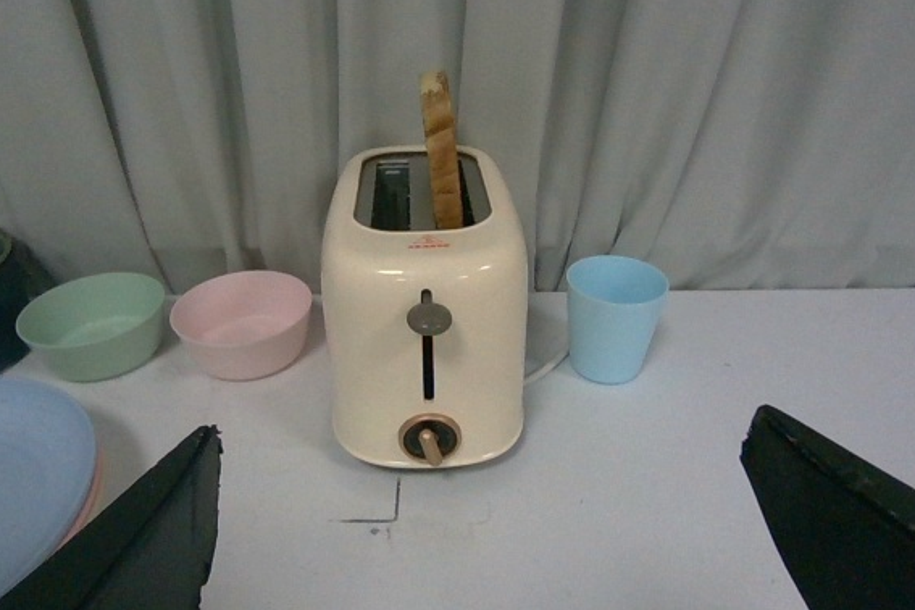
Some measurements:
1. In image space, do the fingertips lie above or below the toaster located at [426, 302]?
below
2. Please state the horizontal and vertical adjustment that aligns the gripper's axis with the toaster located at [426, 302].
right: 0.4cm, then down: 11.7cm
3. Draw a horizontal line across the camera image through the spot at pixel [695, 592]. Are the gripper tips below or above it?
above
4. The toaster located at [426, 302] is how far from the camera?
35.7cm
